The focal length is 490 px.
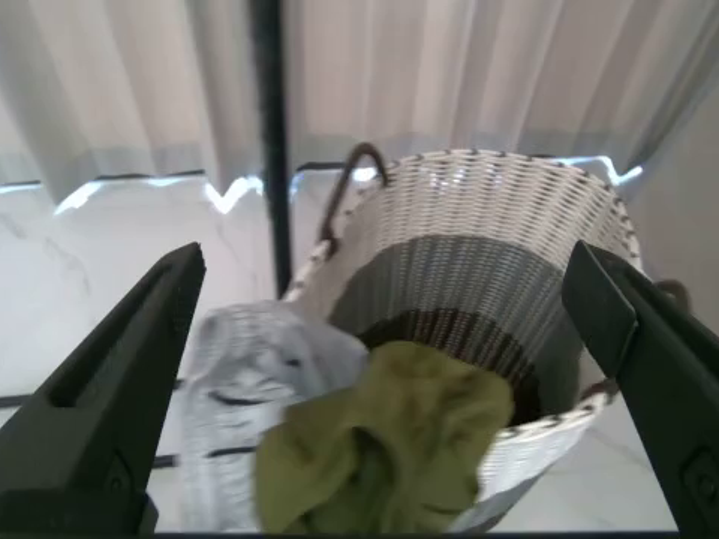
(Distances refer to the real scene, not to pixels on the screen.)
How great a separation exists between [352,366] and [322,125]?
0.896 m

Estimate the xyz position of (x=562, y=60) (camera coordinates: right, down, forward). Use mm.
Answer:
(493, -509, 1179)

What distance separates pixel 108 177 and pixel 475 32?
3.214 ft

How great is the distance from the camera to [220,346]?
0.350 metres

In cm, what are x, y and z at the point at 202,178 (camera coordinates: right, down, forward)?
(-41.8, -24.2, 128.1)

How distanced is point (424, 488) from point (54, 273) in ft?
3.290

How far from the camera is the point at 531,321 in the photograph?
0.769 metres

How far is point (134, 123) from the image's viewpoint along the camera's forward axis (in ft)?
3.818

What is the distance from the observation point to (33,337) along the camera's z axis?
911 millimetres

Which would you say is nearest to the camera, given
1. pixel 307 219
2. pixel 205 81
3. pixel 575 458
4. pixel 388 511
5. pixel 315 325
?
pixel 388 511

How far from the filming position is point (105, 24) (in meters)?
0.996

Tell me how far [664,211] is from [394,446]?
3.616 ft

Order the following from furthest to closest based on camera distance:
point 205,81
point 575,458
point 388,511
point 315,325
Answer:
point 205,81 > point 575,458 > point 315,325 > point 388,511

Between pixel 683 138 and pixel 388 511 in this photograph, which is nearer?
pixel 388 511

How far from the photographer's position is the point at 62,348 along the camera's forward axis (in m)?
0.901

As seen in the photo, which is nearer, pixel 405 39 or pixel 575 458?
pixel 575 458

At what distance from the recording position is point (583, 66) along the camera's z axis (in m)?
1.204

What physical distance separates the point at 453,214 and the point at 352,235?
0.203 m

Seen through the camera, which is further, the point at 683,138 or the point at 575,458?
the point at 683,138

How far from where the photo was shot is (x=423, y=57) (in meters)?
1.141

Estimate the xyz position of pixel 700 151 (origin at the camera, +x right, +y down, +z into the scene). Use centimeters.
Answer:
(72.9, -25.2, 104.0)

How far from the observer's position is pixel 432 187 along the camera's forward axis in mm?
660

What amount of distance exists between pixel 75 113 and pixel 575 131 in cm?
129.5
